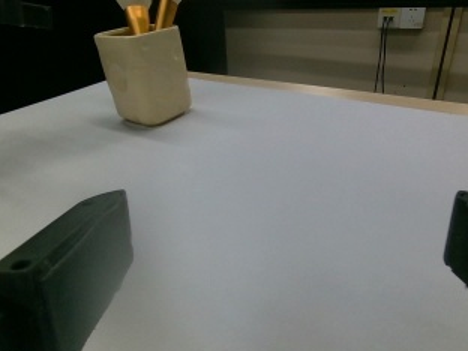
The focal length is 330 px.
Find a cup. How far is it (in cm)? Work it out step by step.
Position in the image: (141, 57)
Edges: (137, 35), (155, 125)
Span in the image = √((155 − 137)² + (125 − 35)²) = 92 px
Actual span ≈ 10.4 cm
Distance = focal length × actual span / span in the image = 330 × 10.4 / 92 = 37.3 cm
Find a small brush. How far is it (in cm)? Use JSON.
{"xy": [140, 21], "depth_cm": 40.8}
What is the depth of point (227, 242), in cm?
22.5
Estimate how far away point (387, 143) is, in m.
0.33
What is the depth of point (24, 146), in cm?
39.4
